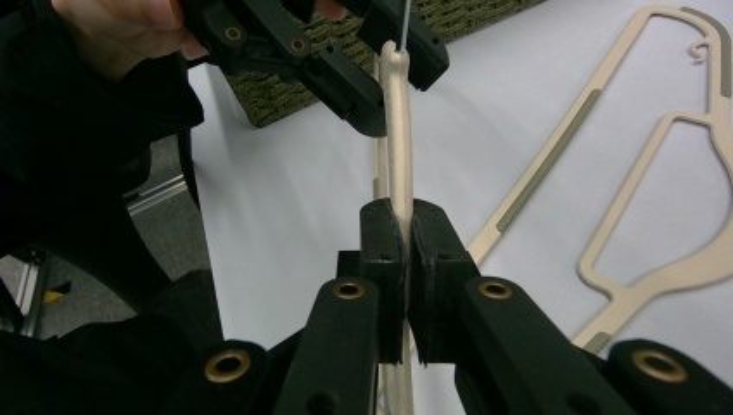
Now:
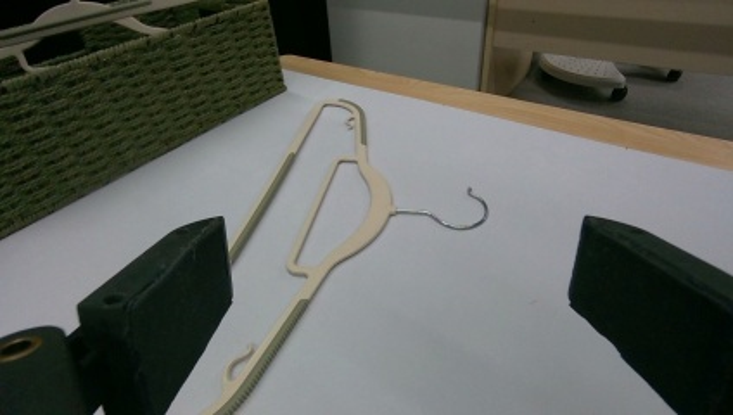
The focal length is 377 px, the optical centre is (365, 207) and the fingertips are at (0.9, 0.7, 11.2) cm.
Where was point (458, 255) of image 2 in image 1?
out of view
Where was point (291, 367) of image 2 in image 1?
out of view
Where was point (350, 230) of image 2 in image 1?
[684, 246]
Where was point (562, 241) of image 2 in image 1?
out of view
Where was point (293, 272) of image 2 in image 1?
[587, 281]
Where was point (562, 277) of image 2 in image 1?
out of view
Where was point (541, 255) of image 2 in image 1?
out of view
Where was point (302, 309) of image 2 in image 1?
[600, 345]
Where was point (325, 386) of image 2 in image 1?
out of view
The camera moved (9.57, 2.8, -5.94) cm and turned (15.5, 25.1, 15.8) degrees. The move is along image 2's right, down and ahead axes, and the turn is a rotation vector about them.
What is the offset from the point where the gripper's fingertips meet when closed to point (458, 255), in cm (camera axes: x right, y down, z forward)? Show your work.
Match in image 1: out of view, so can't triangulate
Depth ≈ 28.3 cm
Right of the camera = (x − centre x) × depth ÷ focal length = (458 − 365) × 28.3 ÷ 377 = 7.0 cm
Down from the camera = (y − centre y) × depth ÷ focal length = (255 − 207) × 28.3 ÷ 377 = 3.6 cm
Offset = (right, down, depth) − fingertips = (7.0, 3.6, 28.3) − (0.9, 0.7, 11.2) = (6.1, 2.9, 17.1) cm
Would closing now pinch that exact spot? no
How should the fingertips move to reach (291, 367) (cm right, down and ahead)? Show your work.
Match in image 1: out of view, so can't triangulate
Depth ≈ 22.7 cm
Right of the camera = (x − centre x) × depth ÷ focal length = (291 − 365) × 22.7 ÷ 377 = -4.5 cm
Down from the camera = (y − centre y) × depth ÷ focal length = (367 − 207) × 22.7 ÷ 377 = 9.6 cm
Offset = (right, down, depth) − fingertips = (-4.5, 9.6, 22.7) − (0.9, 0.7, 11.2) = (-5.4, 8.9, 11.5) cm
Would closing now pinch that exact spot? no
